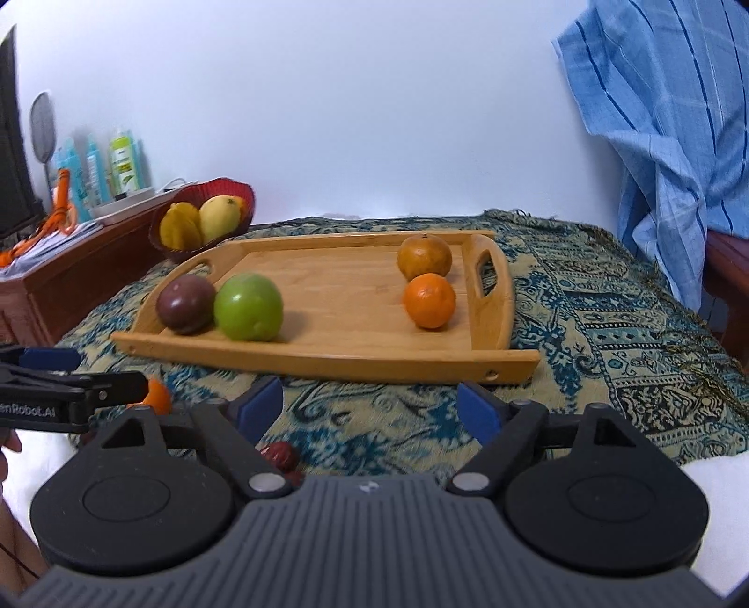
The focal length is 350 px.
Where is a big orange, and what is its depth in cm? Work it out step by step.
Pixel: (427, 296)
Opposite edges: (413, 279), (446, 322)
Apparent size = √((446 − 413)² + (322 − 279)²) = 54 px
Physical size ≈ 4.2 cm
Depth = focal length × physical size ÷ apparent size = 350 × 4.2 ÷ 54 = 27.2 cm
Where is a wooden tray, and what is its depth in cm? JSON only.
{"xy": [347, 323], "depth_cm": 30.0}
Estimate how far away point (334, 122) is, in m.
0.677
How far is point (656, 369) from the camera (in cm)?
20.9
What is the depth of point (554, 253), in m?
0.426
